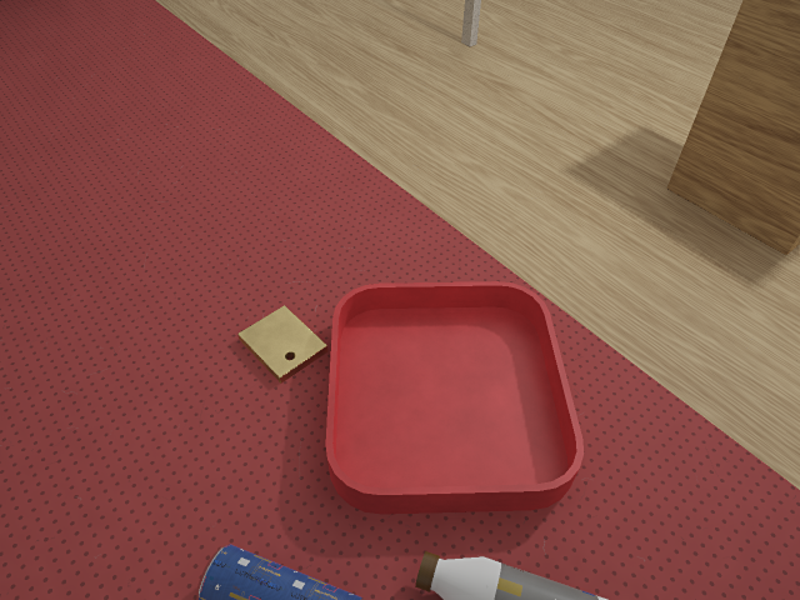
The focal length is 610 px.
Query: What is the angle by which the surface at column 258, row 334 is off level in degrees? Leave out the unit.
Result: 0
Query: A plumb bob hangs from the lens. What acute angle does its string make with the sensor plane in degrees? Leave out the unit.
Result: 47
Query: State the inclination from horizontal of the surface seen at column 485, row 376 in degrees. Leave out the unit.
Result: 0
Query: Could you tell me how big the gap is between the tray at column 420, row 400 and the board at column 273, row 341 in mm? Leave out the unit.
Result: 8
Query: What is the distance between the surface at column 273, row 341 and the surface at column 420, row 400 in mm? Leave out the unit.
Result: 187
